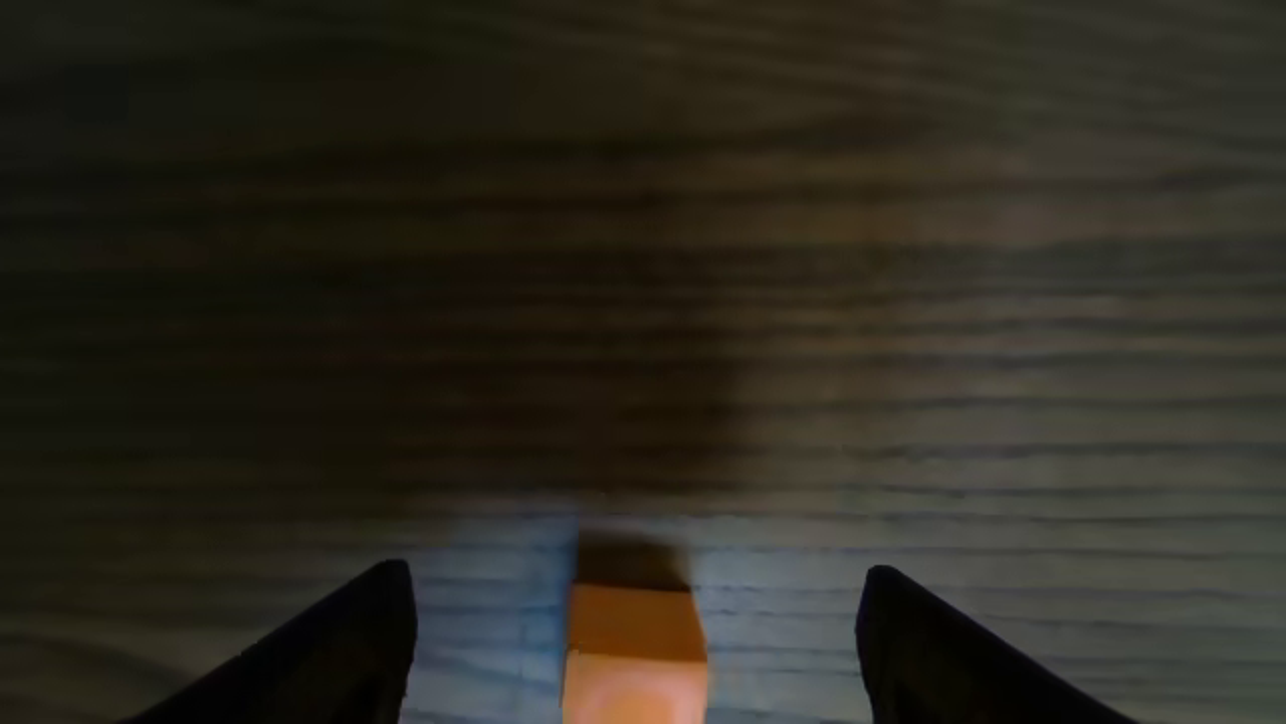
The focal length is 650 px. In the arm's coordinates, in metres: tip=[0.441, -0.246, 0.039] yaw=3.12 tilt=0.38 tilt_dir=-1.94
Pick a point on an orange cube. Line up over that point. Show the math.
Orange cube: at (637, 654)
Going straight down, the gripper lands at: (614, 501)
Gap right in the image ~ 0.003 m
Gap up in the image ~ -0.021 m
Image right, in the arm's axes = (cos(yaw), sin(yaw)) = (cos(3.12), sin(3.12)) = (-1.000, 0.022)
Image up, in the arm's axes = (-sin(yaw), cos(yaw)) = (-0.022, -1.000)
Move = gap right * image right + gap up * image up = 0.003 * (-1.000, 0.022) + (-0.021) * (-0.022, -1.000) = (-0.003, 0.021) m
New position = tip + move = (0.441, -0.246) + (-0.003, 0.021) = (0.438, -0.225) m
Distance to move = sqrt((-0.003)**2 + 0.021**2) = 0.021 m
Lined up before the move (within 0.02 m)? 0.021 >= 0.02, so no
